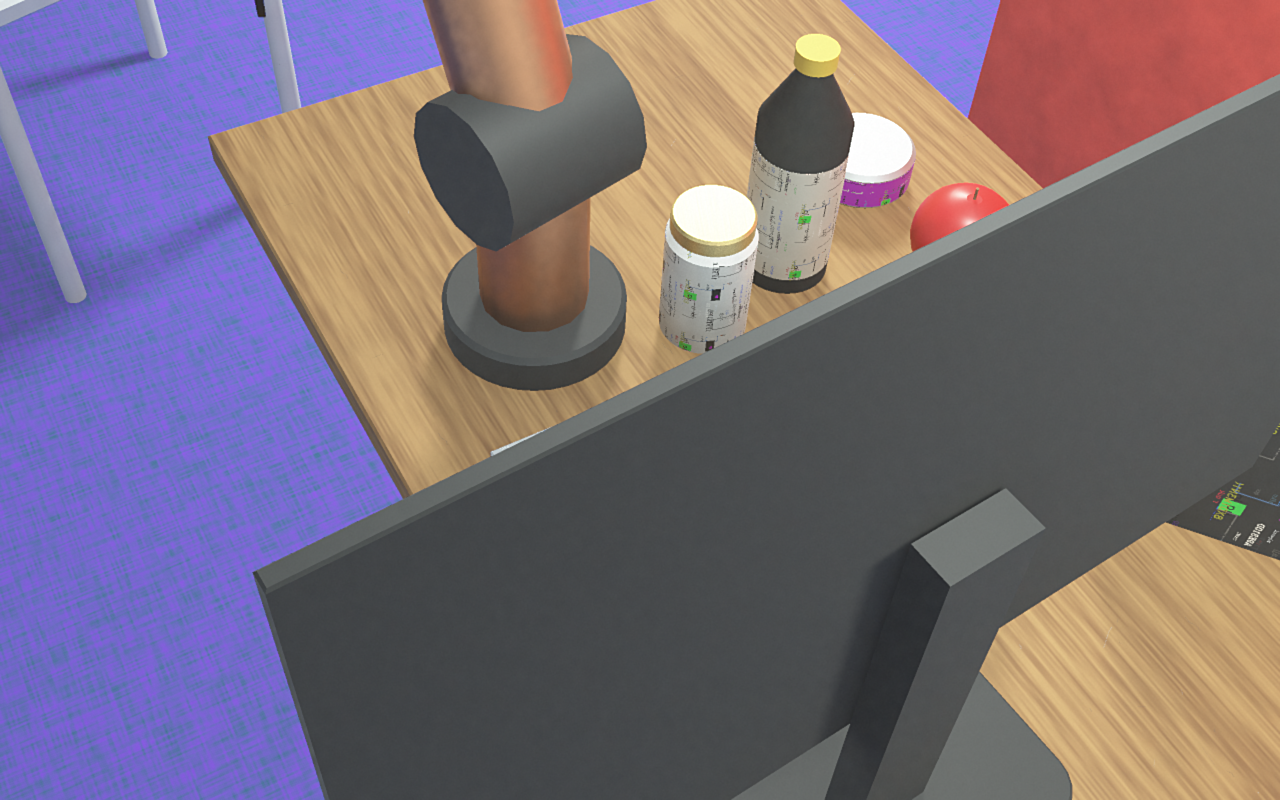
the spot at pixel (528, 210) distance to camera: 868 millimeters
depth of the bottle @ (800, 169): 982 millimeters
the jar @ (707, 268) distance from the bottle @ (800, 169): 99 millimeters
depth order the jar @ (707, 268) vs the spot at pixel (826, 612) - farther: The jar @ (707, 268)
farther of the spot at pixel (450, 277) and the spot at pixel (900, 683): The spot at pixel (450, 277)
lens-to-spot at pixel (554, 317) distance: 989 millimeters
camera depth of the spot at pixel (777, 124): 971 millimeters
